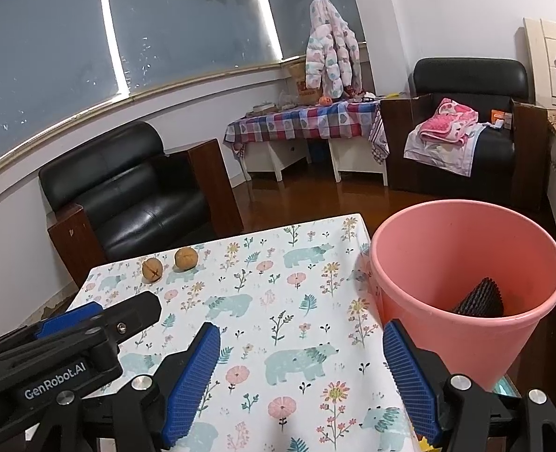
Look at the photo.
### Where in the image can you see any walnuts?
column 152, row 268

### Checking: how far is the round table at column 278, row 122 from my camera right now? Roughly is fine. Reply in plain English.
I can't tell, because I don't see any round table.

